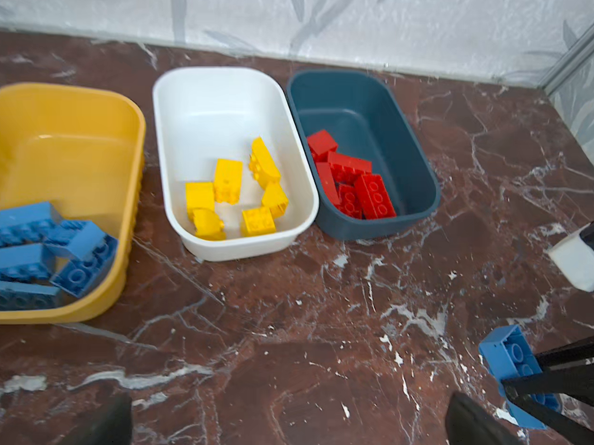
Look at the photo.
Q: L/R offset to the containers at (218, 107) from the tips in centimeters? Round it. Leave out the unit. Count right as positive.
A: -9
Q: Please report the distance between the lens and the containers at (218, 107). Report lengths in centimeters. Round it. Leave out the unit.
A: 46
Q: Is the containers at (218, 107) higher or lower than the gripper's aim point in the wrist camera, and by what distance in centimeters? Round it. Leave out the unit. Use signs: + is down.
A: -3
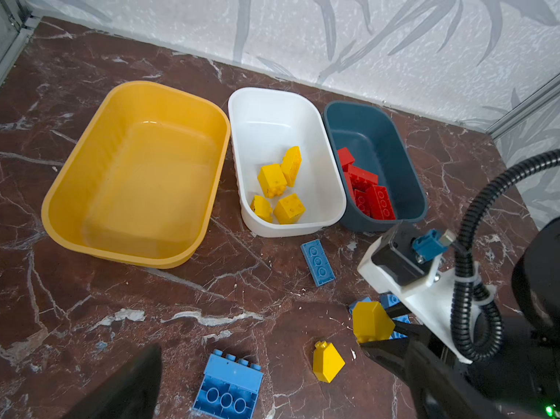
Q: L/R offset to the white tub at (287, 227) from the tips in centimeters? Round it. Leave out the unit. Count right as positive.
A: +1
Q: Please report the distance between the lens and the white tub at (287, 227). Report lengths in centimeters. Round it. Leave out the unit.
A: 33
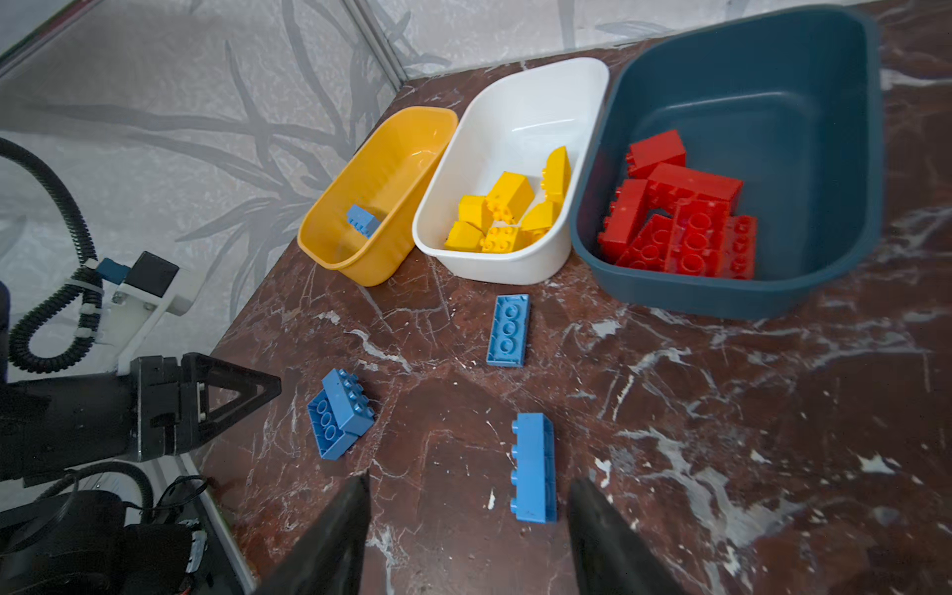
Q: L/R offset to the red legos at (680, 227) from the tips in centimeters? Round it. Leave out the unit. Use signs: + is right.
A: +16
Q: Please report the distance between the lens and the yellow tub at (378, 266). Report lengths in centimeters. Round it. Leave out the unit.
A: 40
